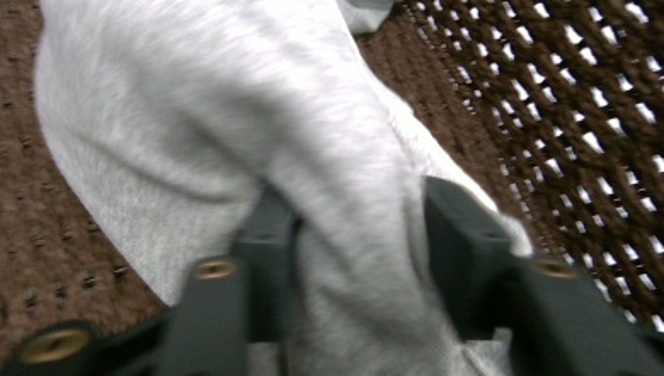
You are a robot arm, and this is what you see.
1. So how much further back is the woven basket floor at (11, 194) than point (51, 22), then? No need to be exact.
Approximately 0.06 metres.
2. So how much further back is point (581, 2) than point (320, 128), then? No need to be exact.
Approximately 0.05 metres.
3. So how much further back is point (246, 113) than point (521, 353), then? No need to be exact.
Approximately 0.02 metres.
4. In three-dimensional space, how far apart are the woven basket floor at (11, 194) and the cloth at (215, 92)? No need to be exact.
Approximately 0.14 metres.
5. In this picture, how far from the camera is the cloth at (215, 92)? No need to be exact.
Approximately 0.08 metres.
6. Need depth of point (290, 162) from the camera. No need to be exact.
Approximately 0.09 metres.
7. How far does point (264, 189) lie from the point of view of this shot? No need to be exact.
Approximately 0.09 metres.
